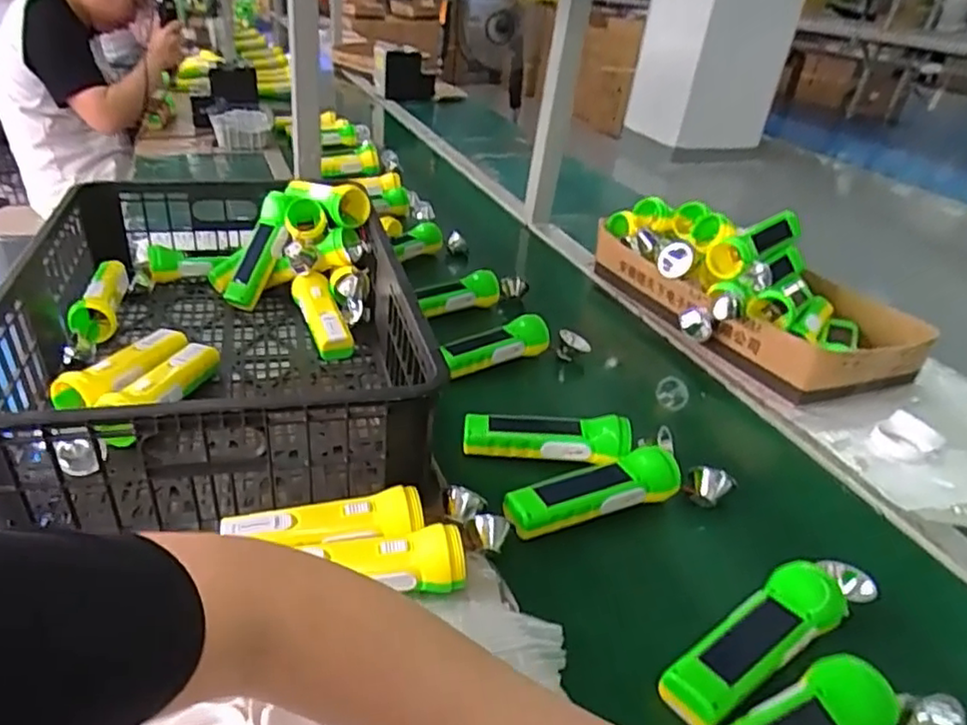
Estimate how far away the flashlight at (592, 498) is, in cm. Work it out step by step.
Opposite edges: (511, 523), (678, 464)
Physical size ~ 16.3 cm
Size in pixels = sqrt((678 - 511)**2 + (523 - 464)**2) = 177 px
Focal length ~ 660 px
Distance = focal length * physical size / size in pixels = 660 * 16.3 / 177 = 60.8 cm
